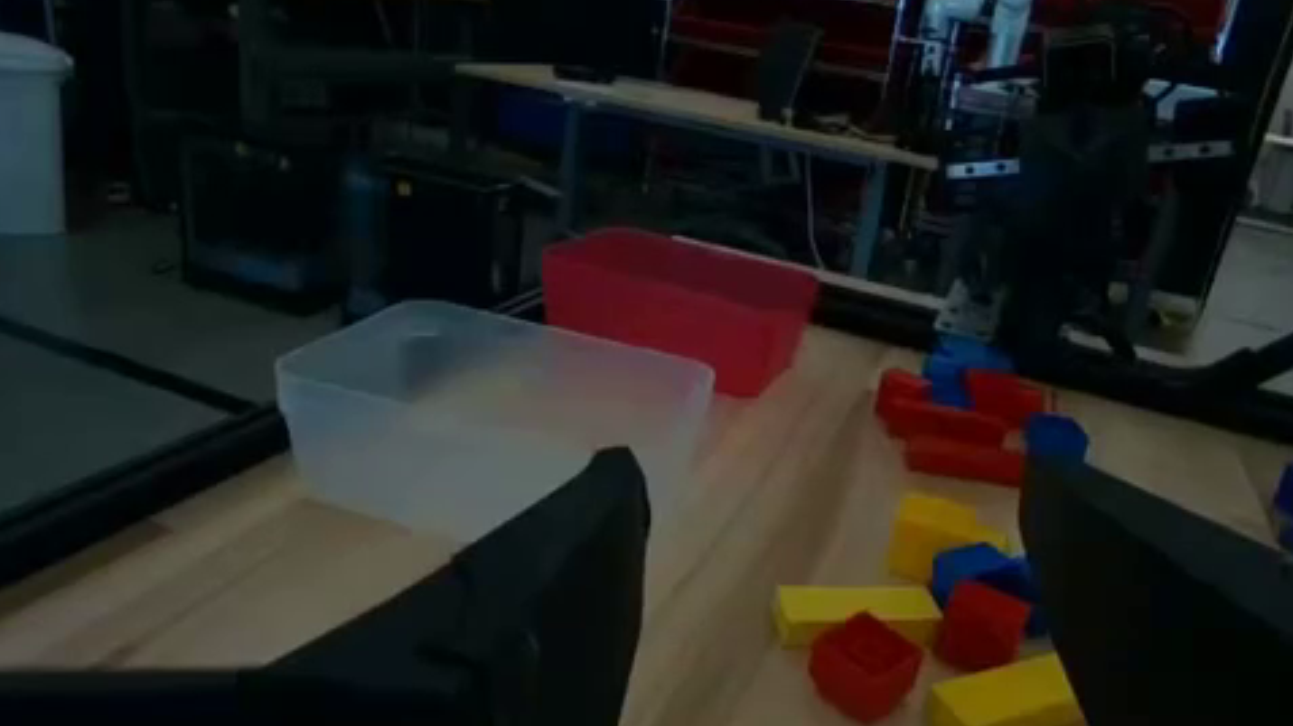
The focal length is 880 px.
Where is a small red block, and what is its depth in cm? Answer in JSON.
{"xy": [1009, 399], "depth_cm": 62.7}
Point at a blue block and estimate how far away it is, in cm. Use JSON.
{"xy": [1063, 432], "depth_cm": 58.2}
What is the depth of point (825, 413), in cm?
59.6
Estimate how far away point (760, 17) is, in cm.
322.9
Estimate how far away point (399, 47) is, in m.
3.59
